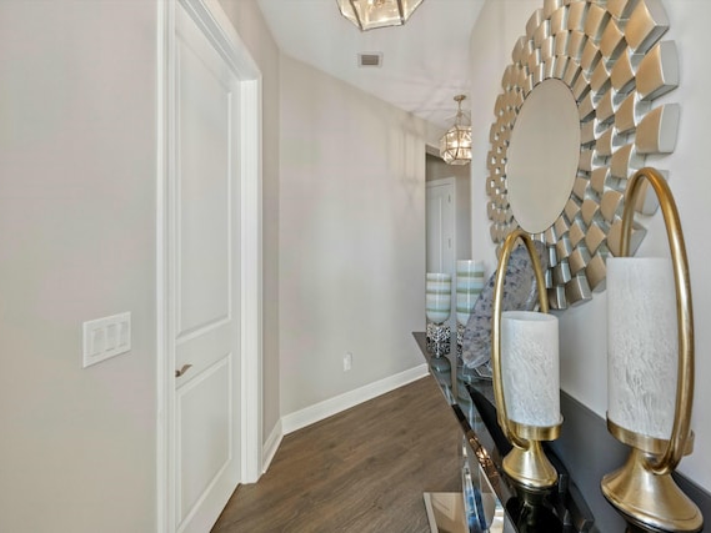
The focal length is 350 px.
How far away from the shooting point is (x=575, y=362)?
102 cm

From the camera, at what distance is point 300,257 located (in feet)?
8.70

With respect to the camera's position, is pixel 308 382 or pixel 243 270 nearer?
pixel 243 270

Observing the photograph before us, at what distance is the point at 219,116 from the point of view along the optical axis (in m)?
1.77

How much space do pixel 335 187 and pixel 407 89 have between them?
1118 mm

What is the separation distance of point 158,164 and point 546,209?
4.23ft

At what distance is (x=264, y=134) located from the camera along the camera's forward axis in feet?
7.18

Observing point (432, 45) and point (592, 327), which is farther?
point (432, 45)

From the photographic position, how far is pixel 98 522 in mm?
920

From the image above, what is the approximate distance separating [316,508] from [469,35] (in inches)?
115

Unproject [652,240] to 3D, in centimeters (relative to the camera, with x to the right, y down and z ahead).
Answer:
(61, -5, 71)

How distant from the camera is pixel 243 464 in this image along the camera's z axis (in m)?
2.00

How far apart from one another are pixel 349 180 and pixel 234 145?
4.09 ft

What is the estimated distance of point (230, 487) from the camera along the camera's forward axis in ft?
6.18

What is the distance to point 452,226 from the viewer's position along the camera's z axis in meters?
4.54

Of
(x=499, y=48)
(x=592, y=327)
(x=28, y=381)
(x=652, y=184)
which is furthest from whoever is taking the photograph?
(x=499, y=48)

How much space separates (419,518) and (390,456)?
555 millimetres

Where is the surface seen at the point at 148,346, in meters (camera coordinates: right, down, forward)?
(-0.65, 0.25, 1.13)

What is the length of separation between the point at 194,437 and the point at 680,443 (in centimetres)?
163

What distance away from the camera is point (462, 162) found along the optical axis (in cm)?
317

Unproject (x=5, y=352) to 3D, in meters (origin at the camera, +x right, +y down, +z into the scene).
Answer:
(-0.67, 0.17, 0.69)

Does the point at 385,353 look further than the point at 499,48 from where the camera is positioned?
Yes

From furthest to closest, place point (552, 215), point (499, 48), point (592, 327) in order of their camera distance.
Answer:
point (499, 48)
point (552, 215)
point (592, 327)
